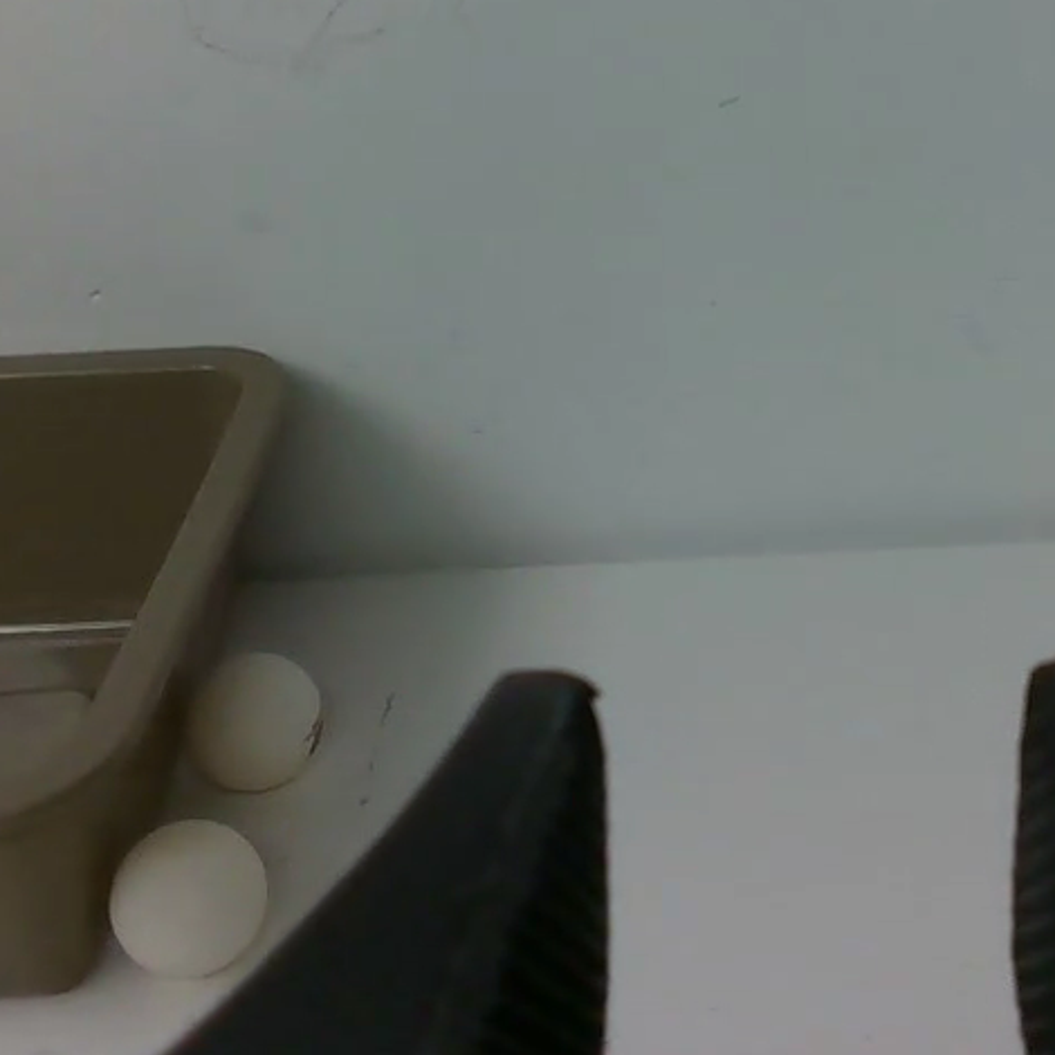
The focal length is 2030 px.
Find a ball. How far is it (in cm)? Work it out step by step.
Location: (194, 878)
Edge pixels: (111, 898), (265, 898)
Size in the image = 265 − 111 = 154 px
Actual size ≈ 3.9 cm
Depth = focal length × actual size ÷ size in the image = 2030 × 3.9 ÷ 154 = 51.4 cm
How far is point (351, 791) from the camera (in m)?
0.61
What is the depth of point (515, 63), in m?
0.63
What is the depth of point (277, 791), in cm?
61.2
